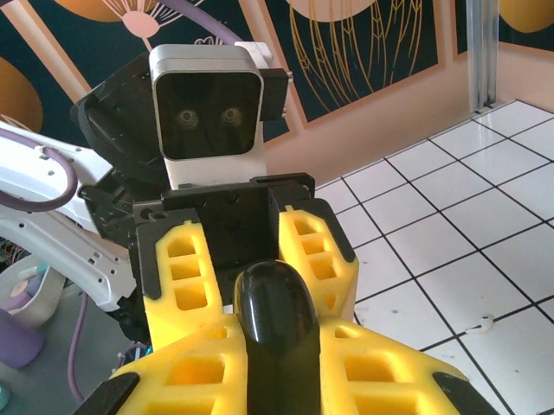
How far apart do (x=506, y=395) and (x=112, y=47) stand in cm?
74.7

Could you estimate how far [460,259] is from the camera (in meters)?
0.486

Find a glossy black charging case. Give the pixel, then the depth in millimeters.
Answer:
[275, 311], 81 millimeters

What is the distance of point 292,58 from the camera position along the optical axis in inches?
26.19

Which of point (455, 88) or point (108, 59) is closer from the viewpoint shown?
point (108, 59)

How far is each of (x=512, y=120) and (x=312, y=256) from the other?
0.726 m

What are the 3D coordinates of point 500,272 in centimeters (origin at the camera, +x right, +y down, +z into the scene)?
(29.8, 8.2, 45.0)

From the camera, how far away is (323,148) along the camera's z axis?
0.779 meters

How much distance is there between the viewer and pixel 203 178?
0.172 metres

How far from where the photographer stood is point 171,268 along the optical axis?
0.125 meters

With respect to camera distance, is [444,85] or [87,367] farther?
[444,85]

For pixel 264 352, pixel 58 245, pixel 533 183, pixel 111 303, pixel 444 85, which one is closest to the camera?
pixel 264 352

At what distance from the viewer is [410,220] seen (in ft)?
1.890

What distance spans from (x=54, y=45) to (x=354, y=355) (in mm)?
707

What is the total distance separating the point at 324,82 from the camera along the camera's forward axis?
2.307 ft

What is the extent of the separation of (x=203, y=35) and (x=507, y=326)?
25.20 inches

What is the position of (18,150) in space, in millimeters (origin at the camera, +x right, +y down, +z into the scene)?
(-231, -55, 302)

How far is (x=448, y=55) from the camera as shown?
72.5 cm
